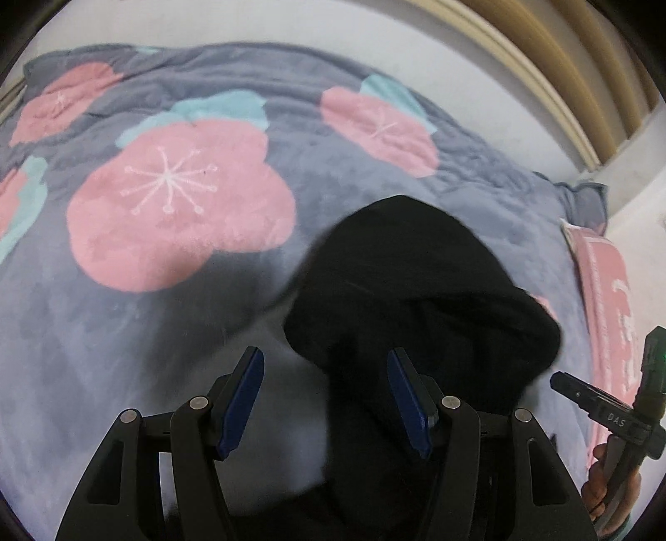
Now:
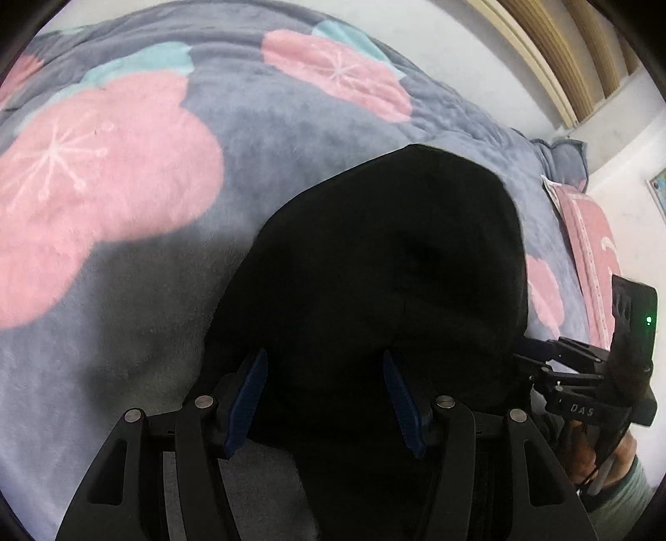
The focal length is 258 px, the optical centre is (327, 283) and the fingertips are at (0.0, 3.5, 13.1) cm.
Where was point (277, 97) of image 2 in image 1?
[332, 161]
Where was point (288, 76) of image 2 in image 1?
[340, 137]
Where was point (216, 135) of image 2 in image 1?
[291, 189]
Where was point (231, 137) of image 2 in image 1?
[301, 192]
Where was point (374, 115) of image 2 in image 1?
[404, 173]
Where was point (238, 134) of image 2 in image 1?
[306, 190]
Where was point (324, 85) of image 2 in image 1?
[367, 146]
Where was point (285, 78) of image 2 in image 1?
[338, 139]
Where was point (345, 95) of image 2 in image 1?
[383, 155]
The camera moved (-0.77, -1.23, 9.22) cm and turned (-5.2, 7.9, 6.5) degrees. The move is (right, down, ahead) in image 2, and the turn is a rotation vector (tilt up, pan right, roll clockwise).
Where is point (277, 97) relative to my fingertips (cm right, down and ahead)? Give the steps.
In image 1: (332, 161)
Lens distortion: too large to triangulate
Depth: about 17.9 cm
Right of the camera: about -4.5 cm
Down from the camera: about -16.3 cm
Offset = (right, down, depth) - fingertips = (-4.5, -16.3, 17.9) - (0.0, 3.5, 13.1) = (-4.5, -19.8, 4.8) cm
Between the fingers? no
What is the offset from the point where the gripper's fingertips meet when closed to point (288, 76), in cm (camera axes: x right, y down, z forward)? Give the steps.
In image 1: (340, 137)
Lens distortion: too large to triangulate
Depth: about 19.8 cm
Right of the camera: about -4.1 cm
Down from the camera: about -21.1 cm
Offset = (right, down, depth) - fingertips = (-4.1, -21.1, 19.8) - (0.0, 3.5, 13.1) = (-4.1, -24.6, 6.7) cm
Between the fingers? no
